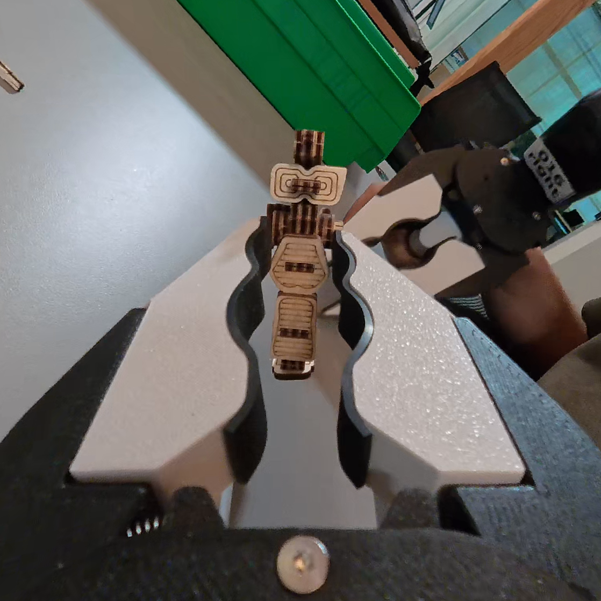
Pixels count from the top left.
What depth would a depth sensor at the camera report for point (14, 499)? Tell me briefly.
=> Around 63 mm.
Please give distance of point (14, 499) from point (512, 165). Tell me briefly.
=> Around 299 mm.
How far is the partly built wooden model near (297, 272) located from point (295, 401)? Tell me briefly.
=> Somewhere around 91 mm.
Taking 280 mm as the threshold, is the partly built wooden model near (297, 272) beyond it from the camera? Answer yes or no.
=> no
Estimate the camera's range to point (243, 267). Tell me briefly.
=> Looks like 109 mm.
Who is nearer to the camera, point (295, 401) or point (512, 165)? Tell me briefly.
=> point (295, 401)
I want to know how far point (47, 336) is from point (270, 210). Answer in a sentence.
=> They're about 80 mm apart.
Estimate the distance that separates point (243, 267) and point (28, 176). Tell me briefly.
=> Close to 111 mm.
